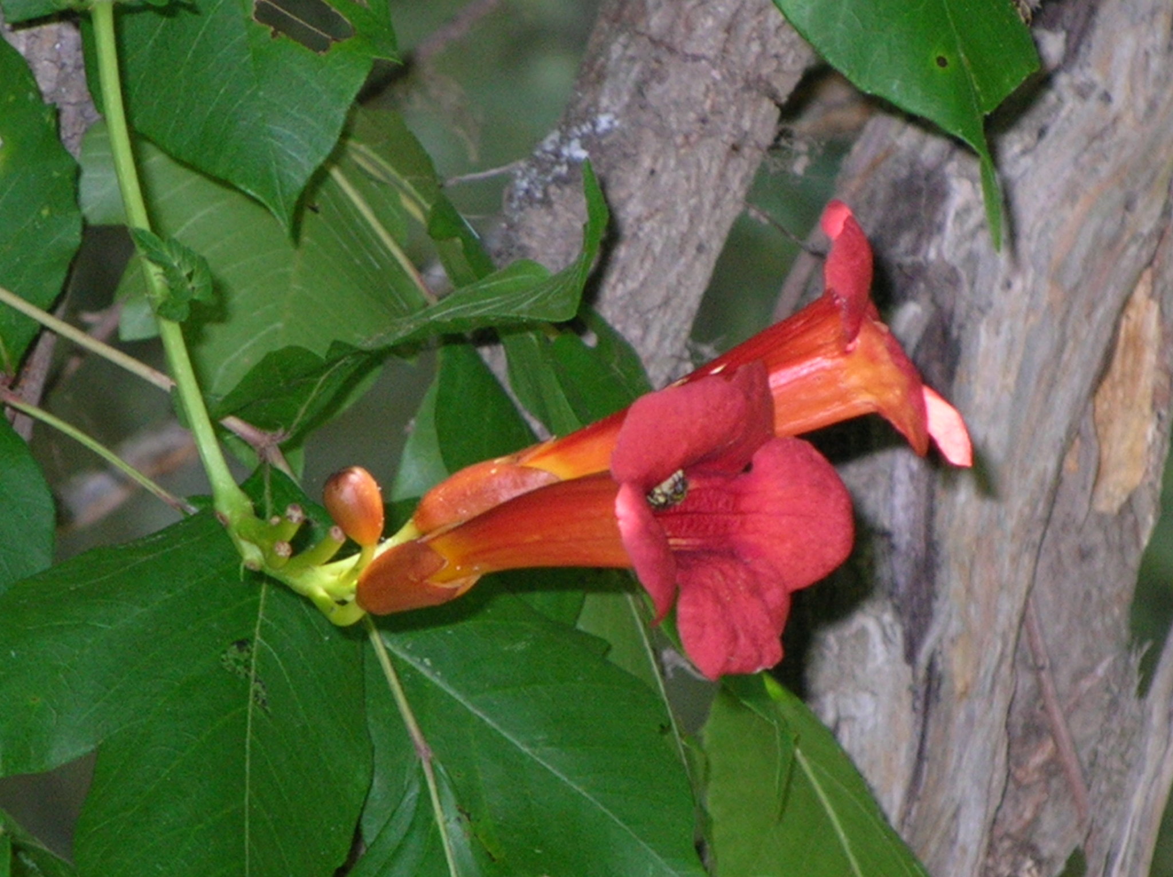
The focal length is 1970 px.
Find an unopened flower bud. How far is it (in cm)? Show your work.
Pixel: (355, 504)
Edges: (341, 470), (372, 544)
Size in pixels = sqrt((372 - 341)^2 + (544 - 470)^2) = 80 px
Real size ≈ 1.0 cm
Depth = focal length * real size / size in pixels = 1970 * 1.0 / 80 = 24.6 cm
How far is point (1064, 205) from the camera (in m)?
0.37
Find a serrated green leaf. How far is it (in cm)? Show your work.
Pixel: (262, 263)
Edges: (83, 181), (391, 324)
Size in pixels = sqrt((391 - 83)^2 + (324 - 181)^2) = 340 px
Real size ≈ 5.7 cm
Depth = focal length * real size / size in pixels = 1970 * 5.7 / 340 = 33.0 cm
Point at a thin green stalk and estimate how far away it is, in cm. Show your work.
Pixel: (380, 231)
Edges: (331, 165), (434, 303)
Size in pixels = sqrt((434 - 331)^2 + (303 - 165)^2) = 172 px
Real size ≈ 3.0 cm
Depth = focal length * real size / size in pixels = 1970 * 3.0 / 172 = 34.4 cm
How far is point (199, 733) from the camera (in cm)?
27.1
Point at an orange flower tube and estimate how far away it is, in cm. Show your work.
Pixel: (798, 370)
Edges: (413, 520), (896, 342)
Size in pixels = sqrt((896 - 413)^2 + (520 - 342)^2) = 515 px
Real size ≈ 6.8 cm
Depth = focal length * real size / size in pixels = 1970 * 6.8 / 515 = 26.0 cm
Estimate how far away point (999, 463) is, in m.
0.38
